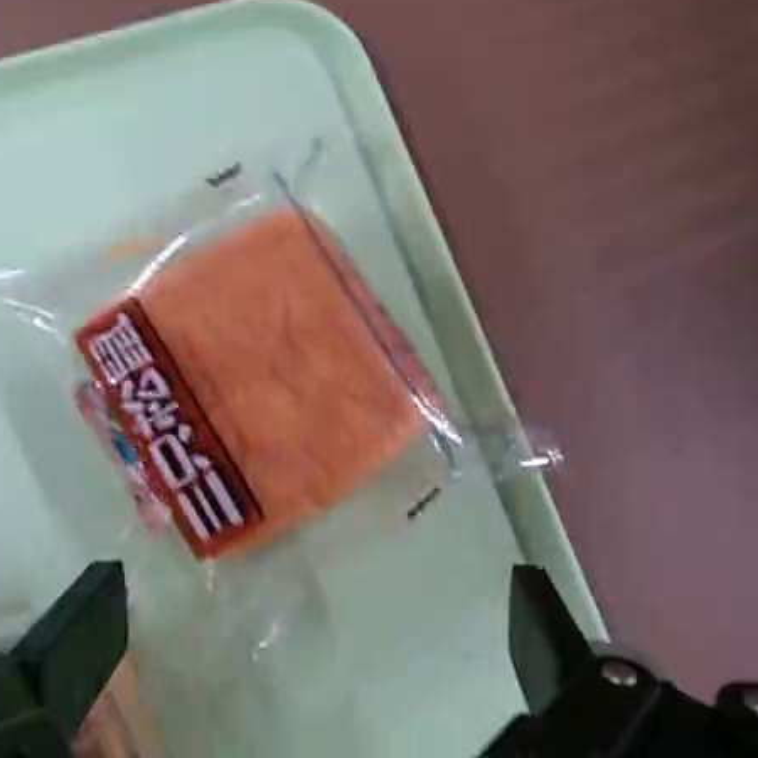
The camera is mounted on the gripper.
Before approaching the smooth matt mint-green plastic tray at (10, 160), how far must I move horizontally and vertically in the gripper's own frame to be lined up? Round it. The sideways and vertical offset from the gripper's axis to the smooth matt mint-green plastic tray at (10, 160) is 11 centimeters left and 11 centimeters up.
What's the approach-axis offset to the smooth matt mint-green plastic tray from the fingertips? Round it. Moving straight along its axis, the tool tip reaches the level of the smooth matt mint-green plastic tray after 7 centimeters.
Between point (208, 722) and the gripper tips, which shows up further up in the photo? In the photo, the gripper tips appear further up.
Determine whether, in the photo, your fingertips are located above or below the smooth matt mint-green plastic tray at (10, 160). The fingertips appear below the smooth matt mint-green plastic tray at (10, 160) in the photo.
